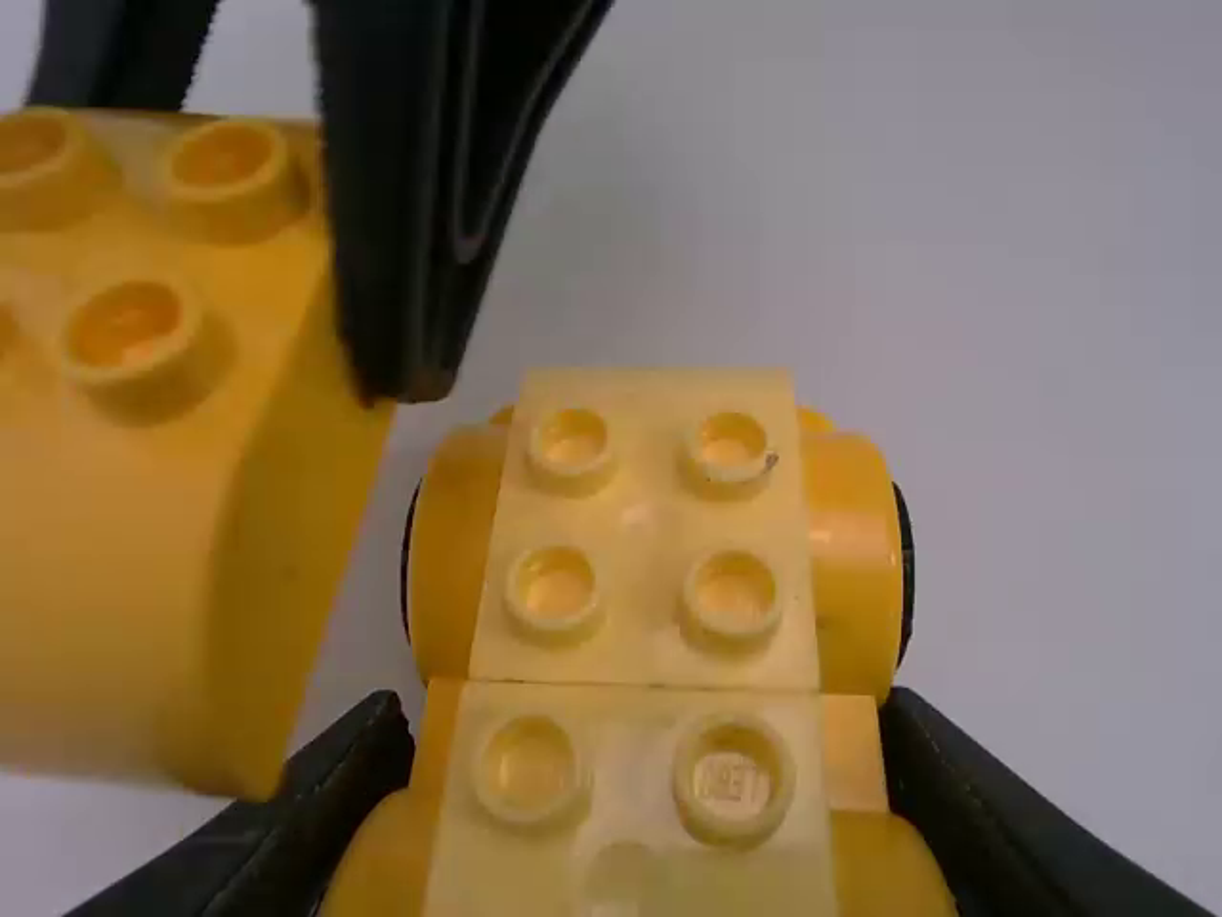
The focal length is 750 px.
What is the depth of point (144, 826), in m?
0.096
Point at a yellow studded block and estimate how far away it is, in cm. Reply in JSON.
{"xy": [652, 558], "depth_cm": 7.0}
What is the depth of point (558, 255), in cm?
15.0
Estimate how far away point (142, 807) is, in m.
0.099
